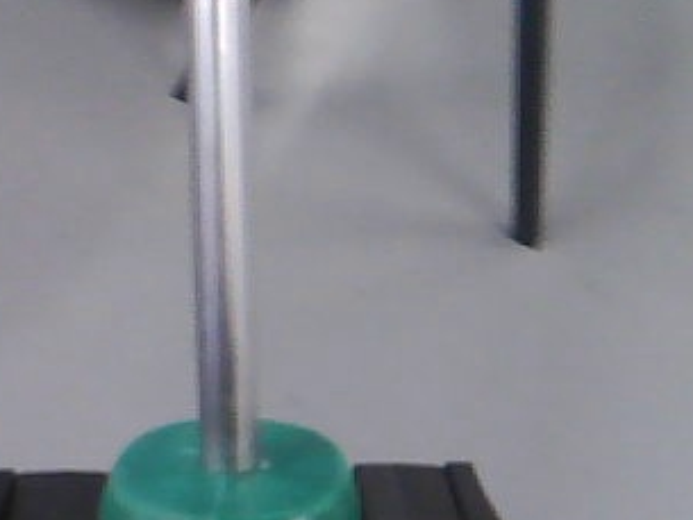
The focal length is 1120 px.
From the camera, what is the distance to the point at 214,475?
106 millimetres

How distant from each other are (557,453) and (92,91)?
858mm

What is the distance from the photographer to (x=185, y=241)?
60.84 inches

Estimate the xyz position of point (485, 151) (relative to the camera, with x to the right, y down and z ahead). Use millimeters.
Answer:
(211, -168, 1760)

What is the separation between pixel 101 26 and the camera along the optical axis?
5.884ft

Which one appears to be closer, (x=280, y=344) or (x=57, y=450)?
(x=57, y=450)

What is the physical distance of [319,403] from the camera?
4.615ft

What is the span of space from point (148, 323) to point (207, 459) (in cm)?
136.2

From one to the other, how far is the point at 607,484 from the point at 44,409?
2.279ft

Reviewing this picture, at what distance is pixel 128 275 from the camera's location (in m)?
1.487

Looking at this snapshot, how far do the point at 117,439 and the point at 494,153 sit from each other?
76.1cm

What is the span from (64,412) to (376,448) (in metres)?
0.382

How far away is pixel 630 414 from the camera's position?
1499 mm

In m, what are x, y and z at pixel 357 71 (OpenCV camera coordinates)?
(0.017, -0.303, 1.817)

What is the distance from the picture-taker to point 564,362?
1.530 m

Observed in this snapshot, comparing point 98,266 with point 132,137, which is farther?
point 132,137

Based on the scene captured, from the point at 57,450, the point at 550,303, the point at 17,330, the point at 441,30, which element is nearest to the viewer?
the point at 57,450

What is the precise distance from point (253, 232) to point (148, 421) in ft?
0.921

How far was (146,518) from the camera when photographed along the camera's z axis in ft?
0.322

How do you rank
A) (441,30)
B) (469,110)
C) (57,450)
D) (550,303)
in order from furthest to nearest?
(441,30)
(469,110)
(550,303)
(57,450)

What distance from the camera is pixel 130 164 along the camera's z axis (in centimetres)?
161.5

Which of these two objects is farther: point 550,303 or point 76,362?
point 550,303

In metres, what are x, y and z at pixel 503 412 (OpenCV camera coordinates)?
(0.197, 0.194, 1.456)
